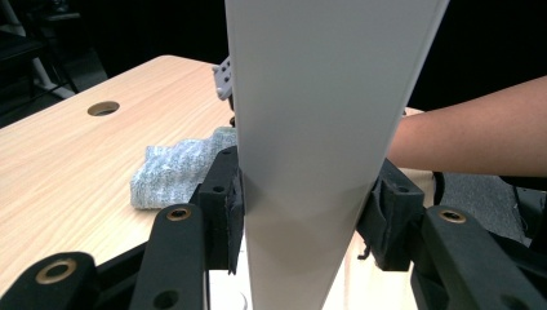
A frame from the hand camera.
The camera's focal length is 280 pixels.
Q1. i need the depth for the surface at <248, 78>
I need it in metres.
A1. 0.066 metres

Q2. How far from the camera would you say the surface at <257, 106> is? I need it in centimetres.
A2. 7.0 centimetres

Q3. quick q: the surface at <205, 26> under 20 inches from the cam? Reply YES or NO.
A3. NO

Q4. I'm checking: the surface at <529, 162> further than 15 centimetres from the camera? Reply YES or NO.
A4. YES

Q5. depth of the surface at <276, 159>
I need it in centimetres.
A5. 7.9 centimetres

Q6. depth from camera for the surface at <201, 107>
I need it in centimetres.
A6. 48.3 centimetres

